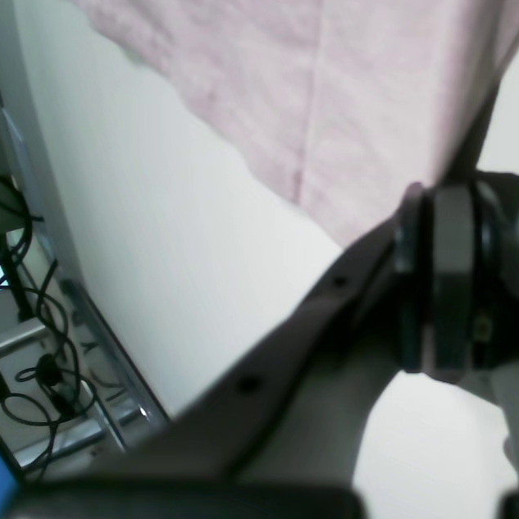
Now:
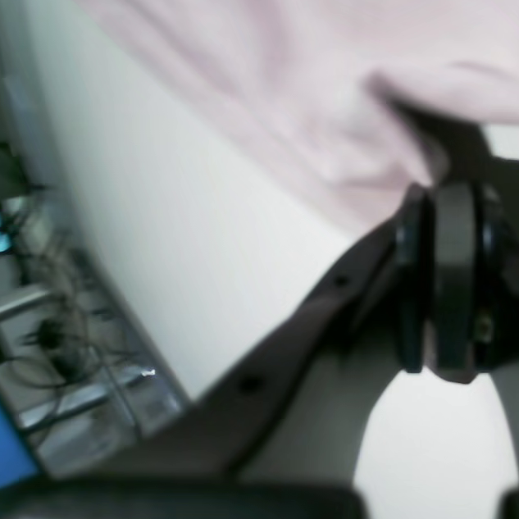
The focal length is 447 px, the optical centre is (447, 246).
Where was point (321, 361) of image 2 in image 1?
on the gripper
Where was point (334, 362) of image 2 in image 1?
on the gripper
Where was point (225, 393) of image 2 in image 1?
on the gripper
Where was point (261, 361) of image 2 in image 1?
on the gripper
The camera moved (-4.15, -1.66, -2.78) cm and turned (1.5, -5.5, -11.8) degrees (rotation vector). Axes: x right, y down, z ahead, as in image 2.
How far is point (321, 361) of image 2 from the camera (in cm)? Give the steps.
Match in image 1: it moves with the camera, so can't triangulate
Depth by eye ≈ 7.0 cm
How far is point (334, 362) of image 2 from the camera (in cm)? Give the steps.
Match in image 1: it moves with the camera, so can't triangulate
Depth by eye ≈ 7.4 cm
